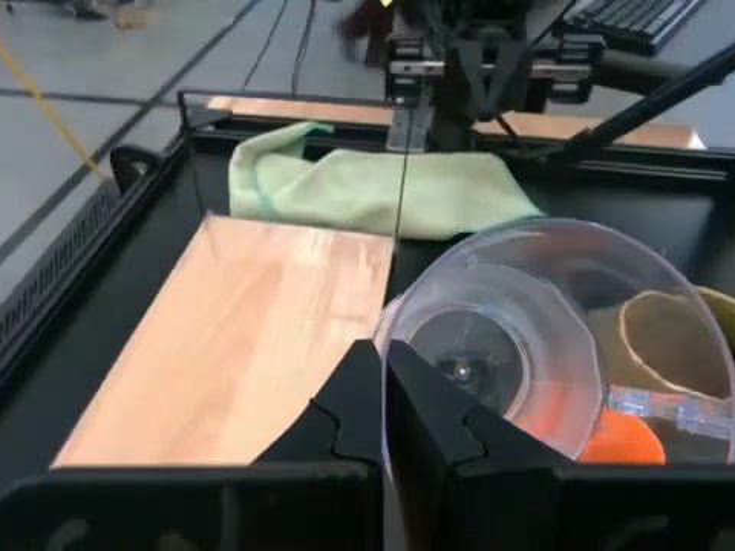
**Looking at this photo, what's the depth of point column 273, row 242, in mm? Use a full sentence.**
The camera sees point column 273, row 242 at a depth of 467 millimetres.

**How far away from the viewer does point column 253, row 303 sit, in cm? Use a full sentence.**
Point column 253, row 303 sits 41.8 centimetres from the camera.

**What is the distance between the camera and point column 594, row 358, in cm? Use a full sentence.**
Point column 594, row 358 appears at a camera distance of 14.8 centimetres.

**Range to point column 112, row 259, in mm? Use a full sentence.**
In camera coordinates, point column 112, row 259 has a depth of 502 millimetres.

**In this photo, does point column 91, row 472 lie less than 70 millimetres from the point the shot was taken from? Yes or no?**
yes

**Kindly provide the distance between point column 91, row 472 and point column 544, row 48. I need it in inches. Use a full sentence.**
The vector from point column 91, row 472 to point column 544, row 48 has a length of 18.3 inches.

